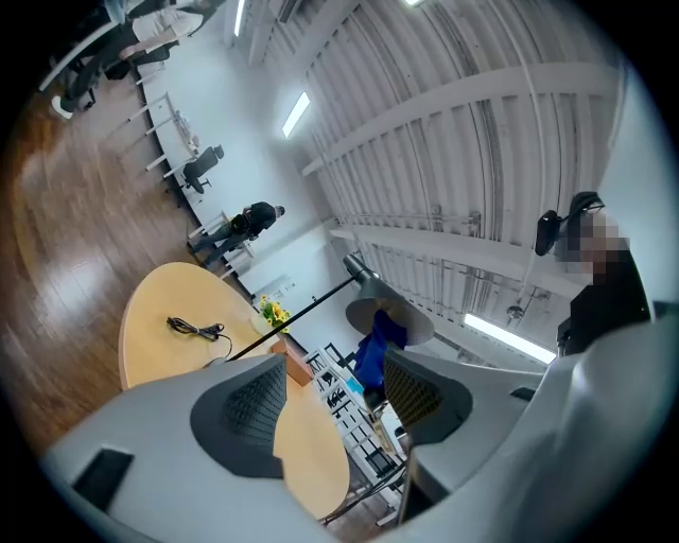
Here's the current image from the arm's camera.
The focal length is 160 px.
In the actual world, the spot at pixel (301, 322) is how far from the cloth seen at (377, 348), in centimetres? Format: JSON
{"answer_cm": 486}

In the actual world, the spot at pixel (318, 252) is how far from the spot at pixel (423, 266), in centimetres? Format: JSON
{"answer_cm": 266}

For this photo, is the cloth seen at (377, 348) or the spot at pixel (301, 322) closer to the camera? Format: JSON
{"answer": "cloth seen at (377, 348)"}

